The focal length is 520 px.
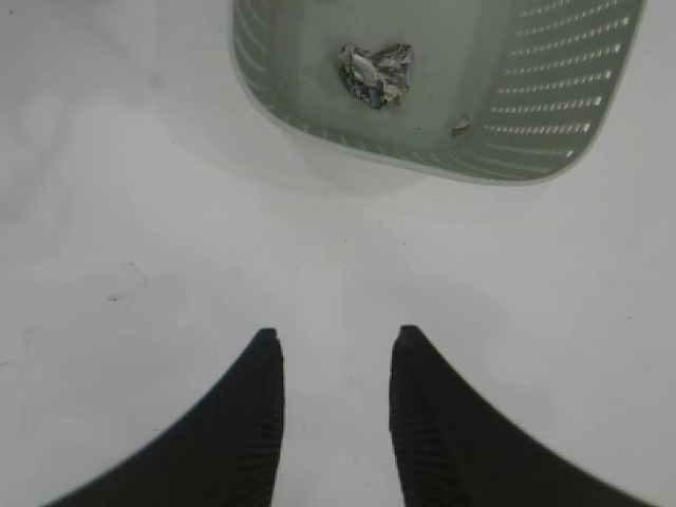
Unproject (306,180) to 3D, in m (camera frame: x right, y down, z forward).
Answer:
(-0.018, -0.029, 0.282)

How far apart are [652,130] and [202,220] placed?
0.869ft

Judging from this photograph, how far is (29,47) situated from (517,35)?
0.249 m

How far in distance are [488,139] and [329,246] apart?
10.2cm

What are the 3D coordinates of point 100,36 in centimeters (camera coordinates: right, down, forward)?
(-11.9, -9.8, 26.0)

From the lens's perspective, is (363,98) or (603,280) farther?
(603,280)

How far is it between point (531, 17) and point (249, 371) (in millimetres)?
254

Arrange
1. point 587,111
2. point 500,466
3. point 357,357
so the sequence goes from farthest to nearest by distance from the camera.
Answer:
1. point 357,357
2. point 587,111
3. point 500,466

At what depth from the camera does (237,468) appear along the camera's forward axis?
0.224ft

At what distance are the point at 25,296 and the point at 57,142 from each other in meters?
0.080

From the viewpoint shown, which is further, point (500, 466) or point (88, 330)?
point (88, 330)

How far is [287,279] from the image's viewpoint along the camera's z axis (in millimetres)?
286

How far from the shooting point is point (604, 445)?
1.069ft

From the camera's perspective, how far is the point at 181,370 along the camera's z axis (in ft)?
0.926

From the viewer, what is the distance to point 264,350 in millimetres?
103

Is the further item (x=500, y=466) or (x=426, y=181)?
(x=426, y=181)

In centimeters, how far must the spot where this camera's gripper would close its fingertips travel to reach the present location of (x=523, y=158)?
15.0

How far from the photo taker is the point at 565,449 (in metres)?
0.322

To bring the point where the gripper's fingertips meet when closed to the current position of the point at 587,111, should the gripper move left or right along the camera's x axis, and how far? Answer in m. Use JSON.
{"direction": "right", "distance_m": 0.102}

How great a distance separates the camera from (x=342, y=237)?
0.944 ft

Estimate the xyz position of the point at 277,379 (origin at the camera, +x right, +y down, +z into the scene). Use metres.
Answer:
(-0.012, 0.029, 0.103)

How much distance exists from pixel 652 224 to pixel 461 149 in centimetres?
13.2

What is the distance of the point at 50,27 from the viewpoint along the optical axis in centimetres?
25.6

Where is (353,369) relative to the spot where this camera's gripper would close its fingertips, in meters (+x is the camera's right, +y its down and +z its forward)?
(0.009, 0.052, 0.175)

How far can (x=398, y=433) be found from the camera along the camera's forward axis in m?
0.109

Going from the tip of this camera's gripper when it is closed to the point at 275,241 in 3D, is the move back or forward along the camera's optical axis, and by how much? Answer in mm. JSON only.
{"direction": "forward", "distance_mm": 161}

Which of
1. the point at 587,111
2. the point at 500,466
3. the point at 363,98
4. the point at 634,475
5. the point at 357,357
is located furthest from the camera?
the point at 634,475
